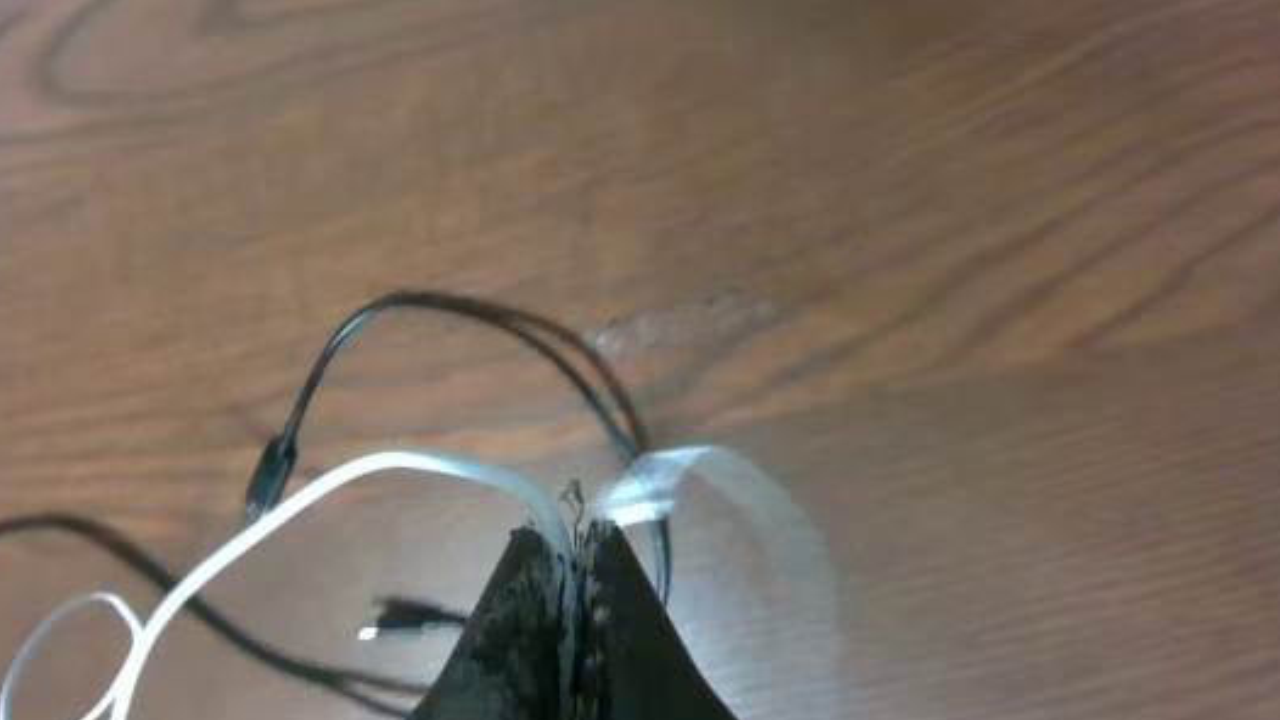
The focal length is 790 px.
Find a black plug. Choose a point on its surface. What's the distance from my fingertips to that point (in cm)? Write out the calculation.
Where the fingertips would meet: pixel (548, 605), depth: about 9.5 cm
Black plug: pixel (278, 460), depth: about 37.2 cm
Forward = object depth - fingertip depth = 37.2 - 9.5 = 27.7 cm
Right of the fingertips: about -12.8 cm
Down from the fingertips: about 3.4 cm
Distance = sqrt(forward^2 + right^2 + down^2) = sqrt(27.7^2 + (-12.8)^2 + 3.4^2) = 30.7 cm
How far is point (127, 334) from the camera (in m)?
0.394
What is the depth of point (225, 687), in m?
0.373
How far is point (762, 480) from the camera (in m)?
0.325
